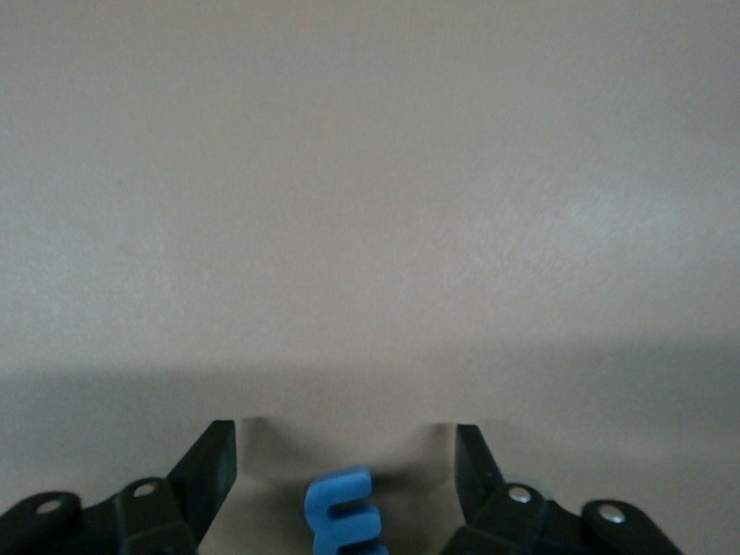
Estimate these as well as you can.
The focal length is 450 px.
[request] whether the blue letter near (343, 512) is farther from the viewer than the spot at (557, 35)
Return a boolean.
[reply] false
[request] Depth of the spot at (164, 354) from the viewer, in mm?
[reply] 157 millimetres
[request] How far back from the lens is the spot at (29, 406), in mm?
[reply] 155 millimetres
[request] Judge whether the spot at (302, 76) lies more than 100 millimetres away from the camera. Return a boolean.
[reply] true
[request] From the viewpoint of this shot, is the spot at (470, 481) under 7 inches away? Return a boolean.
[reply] true
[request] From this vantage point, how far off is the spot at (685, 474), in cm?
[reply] 15.4 centimetres
